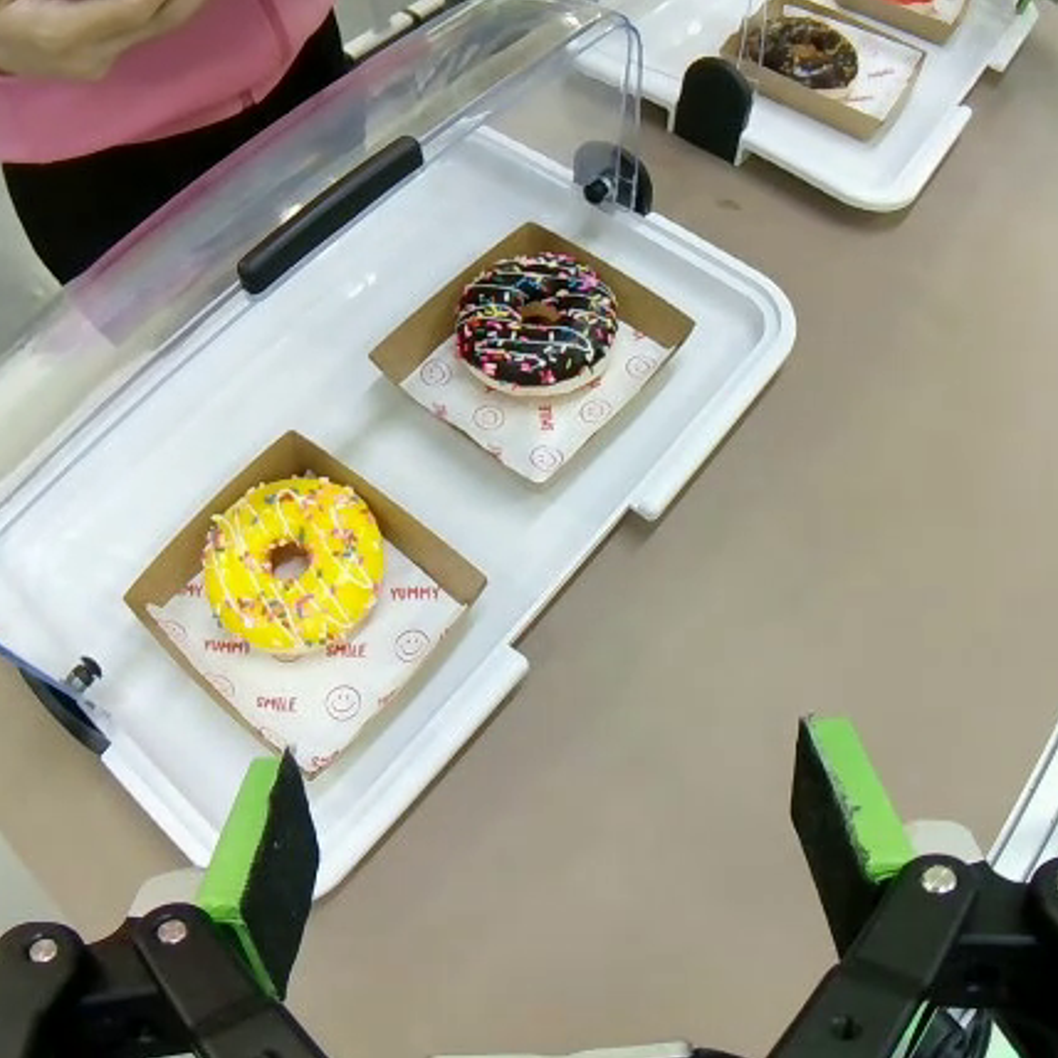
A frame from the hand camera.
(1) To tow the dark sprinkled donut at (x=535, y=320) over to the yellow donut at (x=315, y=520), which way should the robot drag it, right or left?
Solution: left
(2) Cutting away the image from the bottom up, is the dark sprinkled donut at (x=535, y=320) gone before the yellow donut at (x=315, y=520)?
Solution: no
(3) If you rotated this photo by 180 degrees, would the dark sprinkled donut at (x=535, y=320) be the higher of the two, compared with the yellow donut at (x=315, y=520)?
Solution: no
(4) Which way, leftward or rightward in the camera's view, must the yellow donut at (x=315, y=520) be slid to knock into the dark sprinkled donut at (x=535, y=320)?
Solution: rightward
